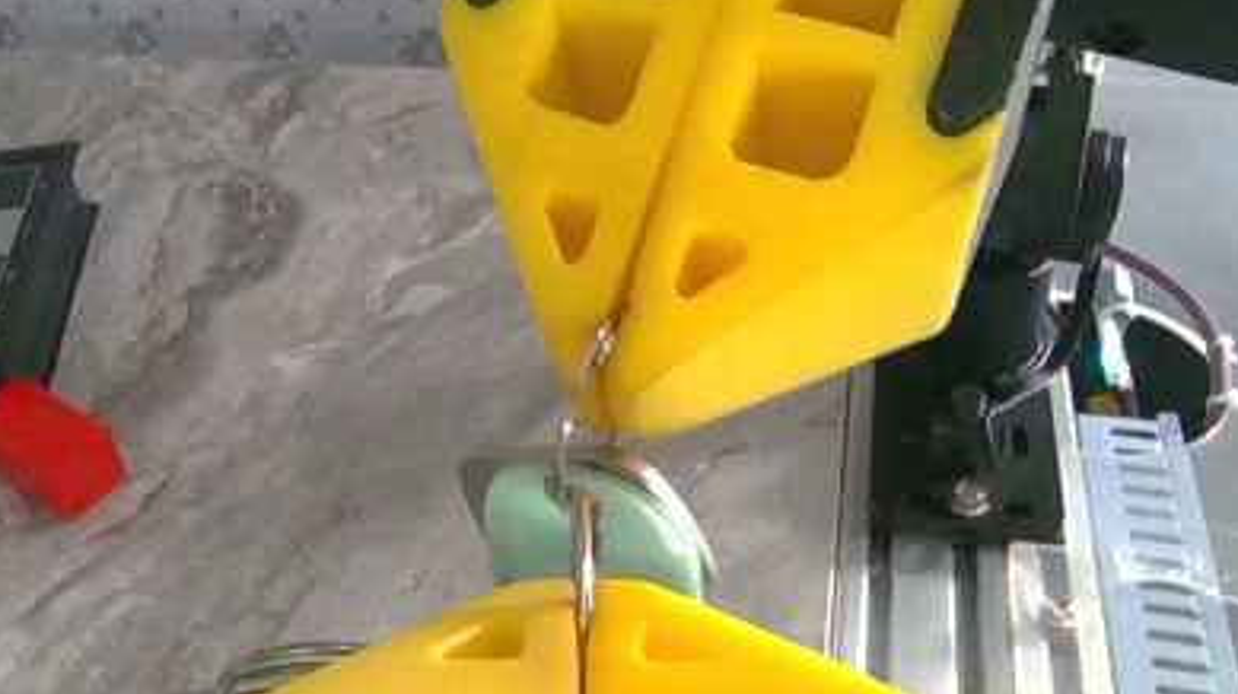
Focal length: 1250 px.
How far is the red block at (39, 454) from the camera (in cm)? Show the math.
Actual size ~ 3.7 cm
Opposite edges: (18, 489), (68, 407)
Size in pixels = sqrt((68 - 18)**2 + (489 - 407)**2) = 96 px
Distance = focal length * actual size / size in pixels = 1250 * 3.7 / 96 = 48.2 cm
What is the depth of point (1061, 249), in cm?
43.8
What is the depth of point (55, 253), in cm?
61.5
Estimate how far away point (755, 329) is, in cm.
10.3
